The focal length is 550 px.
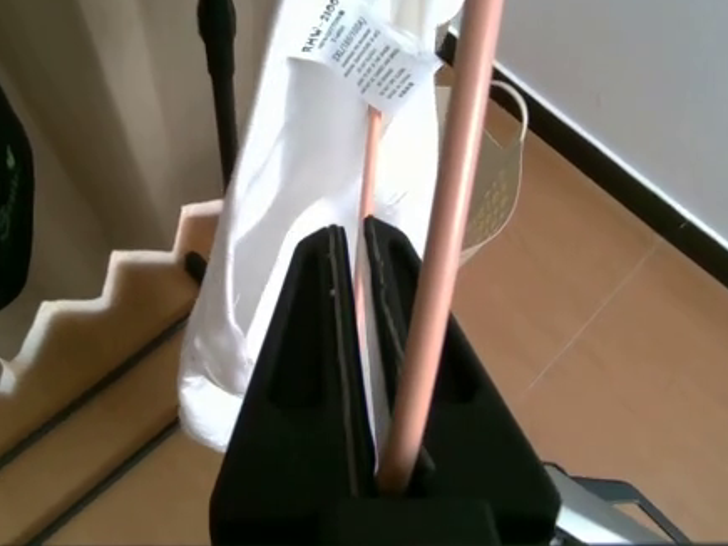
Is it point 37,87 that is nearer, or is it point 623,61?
point 37,87

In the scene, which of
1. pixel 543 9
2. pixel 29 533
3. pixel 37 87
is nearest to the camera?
pixel 37 87

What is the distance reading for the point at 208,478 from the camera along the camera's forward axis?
1.040 m

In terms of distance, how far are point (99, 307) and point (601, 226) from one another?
1.218 m

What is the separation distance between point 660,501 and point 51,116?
1.292m

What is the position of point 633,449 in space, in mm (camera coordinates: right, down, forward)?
(547, 362, 1171)

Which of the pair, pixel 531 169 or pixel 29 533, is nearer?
pixel 29 533

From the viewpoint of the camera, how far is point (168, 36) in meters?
0.793

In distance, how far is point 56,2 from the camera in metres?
0.630

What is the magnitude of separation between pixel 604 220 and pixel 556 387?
0.473 meters

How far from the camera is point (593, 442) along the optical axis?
1.167 m

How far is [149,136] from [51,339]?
0.516 m

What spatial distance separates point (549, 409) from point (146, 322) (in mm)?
884

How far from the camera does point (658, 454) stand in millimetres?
1170

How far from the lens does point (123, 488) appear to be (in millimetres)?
1004

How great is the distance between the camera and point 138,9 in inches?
28.36

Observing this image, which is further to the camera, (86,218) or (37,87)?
(86,218)

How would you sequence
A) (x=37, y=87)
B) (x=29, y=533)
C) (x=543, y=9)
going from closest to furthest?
(x=37, y=87) < (x=29, y=533) < (x=543, y=9)

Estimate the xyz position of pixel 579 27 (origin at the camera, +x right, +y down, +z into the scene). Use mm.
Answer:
(480, -551, 1260)

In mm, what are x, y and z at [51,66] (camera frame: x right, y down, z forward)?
(-424, -280, 691)

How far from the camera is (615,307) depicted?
1.321 m

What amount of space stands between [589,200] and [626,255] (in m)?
0.168

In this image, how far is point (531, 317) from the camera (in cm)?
128.6
